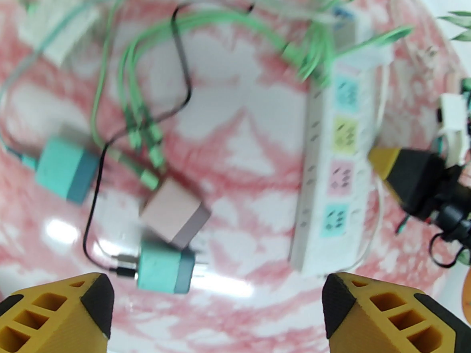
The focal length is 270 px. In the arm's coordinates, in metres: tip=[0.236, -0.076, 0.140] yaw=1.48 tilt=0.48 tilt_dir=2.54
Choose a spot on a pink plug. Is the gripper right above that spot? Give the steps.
Pink plug: at (176, 212)
Where the gripper would land: (164, 210)
Gap right in the picture ≈ 0.009 m
Gap up in the picture ≈ -0.001 m
Picture right, in the arm's axes = (cos(yaw), sin(yaw)) = (cos(1.48), sin(1.48)) = (0.091, 0.996)
Picture up, in the arm's axes = (-sin(yaw), cos(yaw)) = (-0.996, 0.091)
Move = gap right × picture right + gap up × picture up = 0.009 × (0.091, 0.996) + (-0.001) × (-0.996, 0.091) = (0.002, 0.009) m
Goal = tip + move = (0.236, -0.076) + (0.002, 0.009) = (0.238, -0.067) m
Length of the move = √(0.002² + 0.009²) = 0.009 m
Lined up (within 0.02 m)? 0.009 < 0.02, so yes
